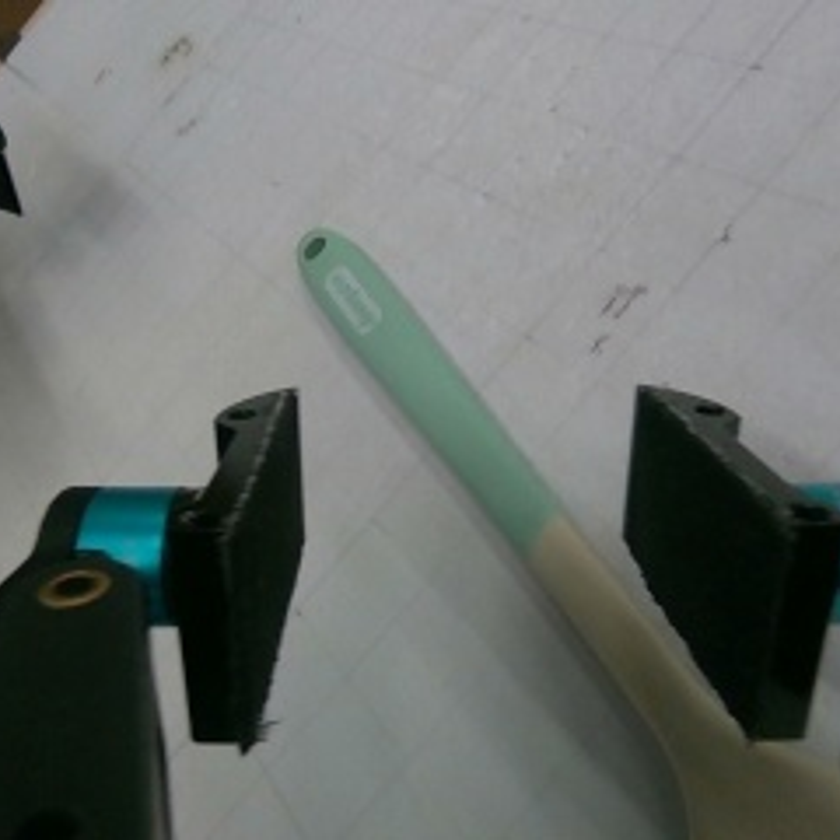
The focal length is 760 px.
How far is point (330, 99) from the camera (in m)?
0.23
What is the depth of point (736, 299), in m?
0.13
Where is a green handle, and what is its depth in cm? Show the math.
Position in the image: (369, 313)
Opposite edges: (399, 408), (454, 365)
Span in the image = sqrt((454 - 399)^2 + (408 - 365)^2) = 70 px
Physical span ≈ 1.5 cm
Distance = focal length * physical span / span in the image = 760 * 1.5 / 70 = 16.3 cm
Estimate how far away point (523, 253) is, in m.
0.16
